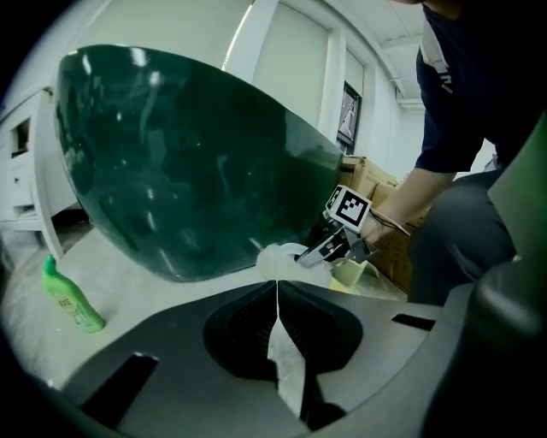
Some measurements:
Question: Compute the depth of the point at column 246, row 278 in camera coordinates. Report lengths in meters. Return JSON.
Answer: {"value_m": 0.44}

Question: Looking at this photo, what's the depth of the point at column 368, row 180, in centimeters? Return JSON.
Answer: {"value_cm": 56}

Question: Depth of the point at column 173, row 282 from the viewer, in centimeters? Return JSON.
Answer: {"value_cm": 34}

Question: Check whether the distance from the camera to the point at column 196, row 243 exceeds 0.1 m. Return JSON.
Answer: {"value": true}

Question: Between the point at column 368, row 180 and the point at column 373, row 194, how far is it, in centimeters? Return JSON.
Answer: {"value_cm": 11}

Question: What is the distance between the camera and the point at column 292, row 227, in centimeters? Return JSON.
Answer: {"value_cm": 52}

